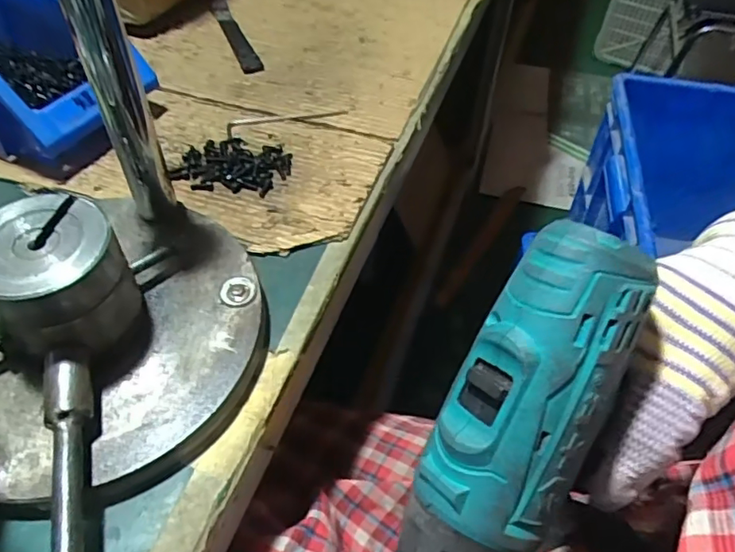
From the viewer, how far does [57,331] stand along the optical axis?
0.272 m

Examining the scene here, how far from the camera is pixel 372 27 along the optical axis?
23.15 inches

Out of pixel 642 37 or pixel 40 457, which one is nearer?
pixel 40 457

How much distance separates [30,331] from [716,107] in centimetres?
89.8

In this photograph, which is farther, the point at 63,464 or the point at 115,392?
the point at 115,392

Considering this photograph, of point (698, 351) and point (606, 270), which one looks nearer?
point (606, 270)

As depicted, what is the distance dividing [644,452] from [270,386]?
0.599 feet

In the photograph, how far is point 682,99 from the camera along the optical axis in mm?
801

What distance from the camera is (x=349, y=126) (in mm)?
471

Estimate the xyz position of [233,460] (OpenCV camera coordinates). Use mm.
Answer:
(-66, 91, 280)

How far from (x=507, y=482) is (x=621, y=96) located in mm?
721

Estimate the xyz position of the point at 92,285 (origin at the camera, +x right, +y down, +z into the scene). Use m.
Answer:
(-0.127, 0.005, 0.262)

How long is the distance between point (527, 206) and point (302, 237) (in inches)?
47.85

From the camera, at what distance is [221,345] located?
0.306 meters

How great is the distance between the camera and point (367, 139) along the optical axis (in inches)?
18.12

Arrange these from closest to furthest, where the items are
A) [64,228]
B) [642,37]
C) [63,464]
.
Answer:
1. [63,464]
2. [64,228]
3. [642,37]

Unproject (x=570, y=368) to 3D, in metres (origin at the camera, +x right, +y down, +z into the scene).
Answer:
(0.067, 0.031, 0.187)

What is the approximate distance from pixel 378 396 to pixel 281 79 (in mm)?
765

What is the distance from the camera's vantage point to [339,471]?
0.425 metres

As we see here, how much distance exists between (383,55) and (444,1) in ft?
0.456

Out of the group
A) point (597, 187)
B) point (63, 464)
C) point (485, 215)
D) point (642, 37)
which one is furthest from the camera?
point (642, 37)

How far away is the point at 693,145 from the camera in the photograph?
2.792ft

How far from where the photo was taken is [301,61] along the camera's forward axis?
54.3cm
